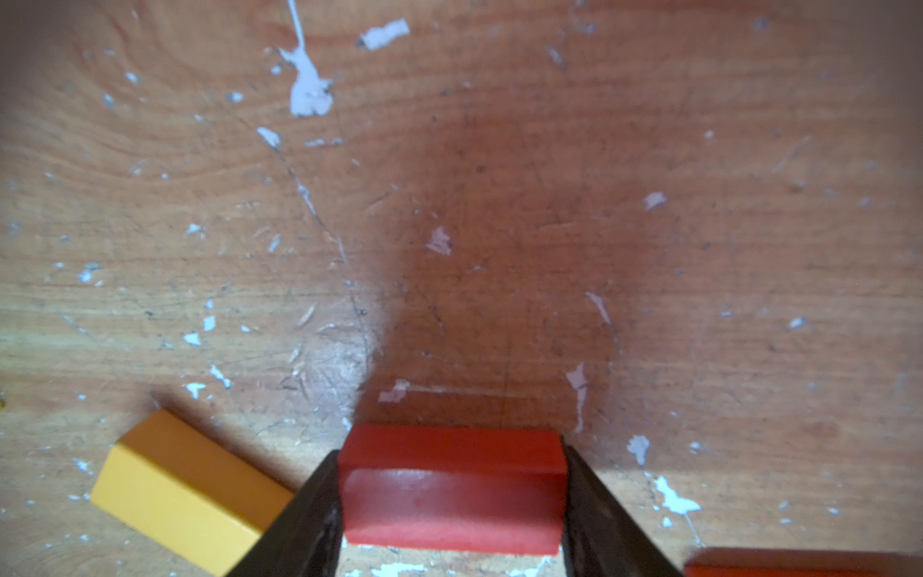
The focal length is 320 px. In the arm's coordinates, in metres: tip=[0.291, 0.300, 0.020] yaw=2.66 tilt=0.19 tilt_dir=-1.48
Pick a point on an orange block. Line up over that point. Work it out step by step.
Orange block: pixel (184, 483)
Going straight down, the gripper lands at: (454, 466)
Offset right in the picture: about -0.079 m
Offset up in the picture: about -0.005 m
Picture right, in the arm's axes = (cos(yaw), sin(yaw)) = (cos(2.66), sin(2.66)) = (-0.886, 0.463)
Picture up, in the arm's axes = (-sin(yaw), cos(yaw)) = (-0.463, -0.886)
Move = offset right * picture right + offset up * picture up = -0.079 * (-0.886, 0.463) + (-0.005) * (-0.463, -0.886) = (0.072, -0.032) m
Goal = tip + move = (0.291, 0.300) + (0.072, -0.032) = (0.363, 0.268) m
Distance to move = sqrt(0.072^2 + (-0.032)^2) = 0.079 m
Lined up already (within 0.02 m)? 0.079 >= 0.02, so no
